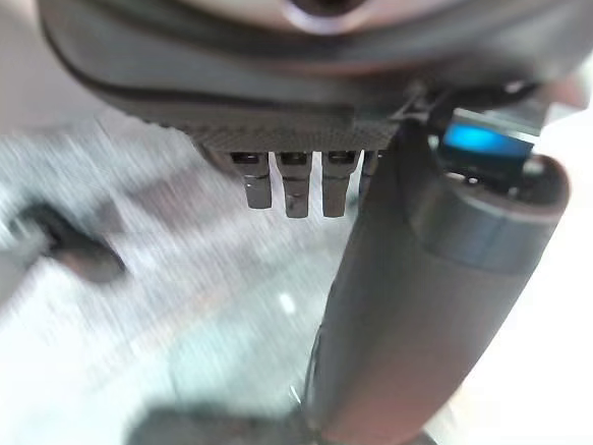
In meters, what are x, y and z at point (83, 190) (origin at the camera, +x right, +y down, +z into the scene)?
(-0.352, -0.051, 0.549)

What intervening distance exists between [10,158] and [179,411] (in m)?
0.571

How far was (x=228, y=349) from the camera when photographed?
0.659 meters

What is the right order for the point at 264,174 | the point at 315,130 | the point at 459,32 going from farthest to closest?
the point at 264,174
the point at 315,130
the point at 459,32

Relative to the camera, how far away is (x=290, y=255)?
0.616 meters

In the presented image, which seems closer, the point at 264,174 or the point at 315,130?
the point at 315,130

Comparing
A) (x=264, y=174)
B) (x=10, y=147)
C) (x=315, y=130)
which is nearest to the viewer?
(x=315, y=130)

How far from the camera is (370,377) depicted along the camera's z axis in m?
0.082

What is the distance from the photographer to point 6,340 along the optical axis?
0.596 metres

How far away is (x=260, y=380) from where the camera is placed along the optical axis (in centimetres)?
69.0

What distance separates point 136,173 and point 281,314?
378 mm

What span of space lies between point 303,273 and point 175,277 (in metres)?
0.245

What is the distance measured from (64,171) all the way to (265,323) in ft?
1.460

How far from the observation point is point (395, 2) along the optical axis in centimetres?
4.2

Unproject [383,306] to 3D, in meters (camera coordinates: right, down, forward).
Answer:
(0.021, 0.020, 0.070)

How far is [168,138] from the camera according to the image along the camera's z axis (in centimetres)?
54.0

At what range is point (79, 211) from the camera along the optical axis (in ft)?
1.828

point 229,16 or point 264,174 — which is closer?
point 229,16

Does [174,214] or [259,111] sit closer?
[259,111]

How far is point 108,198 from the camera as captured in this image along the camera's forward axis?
558 mm

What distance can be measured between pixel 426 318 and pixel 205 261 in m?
0.575

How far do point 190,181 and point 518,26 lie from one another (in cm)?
56.3

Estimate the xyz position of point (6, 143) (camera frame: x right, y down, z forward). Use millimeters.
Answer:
(-447, -122, 515)
